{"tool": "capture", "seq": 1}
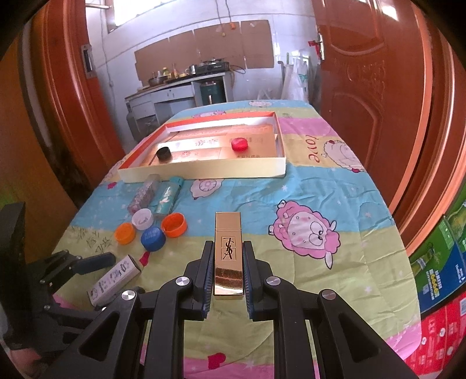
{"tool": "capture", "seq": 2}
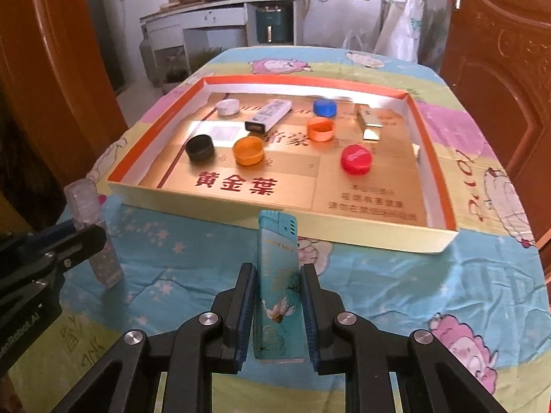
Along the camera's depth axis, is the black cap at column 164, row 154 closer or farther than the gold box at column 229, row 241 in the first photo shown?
farther
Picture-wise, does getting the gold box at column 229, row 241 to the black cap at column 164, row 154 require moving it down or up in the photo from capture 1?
up
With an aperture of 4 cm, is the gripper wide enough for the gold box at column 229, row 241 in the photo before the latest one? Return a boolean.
True
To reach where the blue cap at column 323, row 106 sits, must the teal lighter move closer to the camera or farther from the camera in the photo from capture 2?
farther
